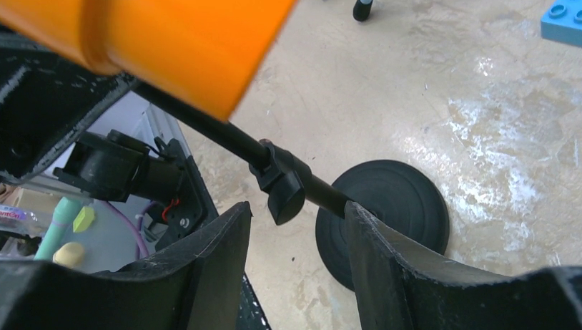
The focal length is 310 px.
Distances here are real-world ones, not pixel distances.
Euclidean distance the spot at [437, 154] to the spot at [201, 309] - 0.23 meters.
Euclidean distance the spot at [21, 179] to the spot at [347, 41] - 0.34 meters.
Euclidean distance the spot at [277, 293] to the spot at [370, 175] - 0.15 meters.
the spot at [21, 179] z-depth - 0.12 meters.
farther target (the spot at [277, 293], the spot at [437, 154]) - The spot at [277, 293].
the spot at [362, 160] z distance from camera - 0.30 meters.
range to the spot at [370, 175] - 0.27 meters.
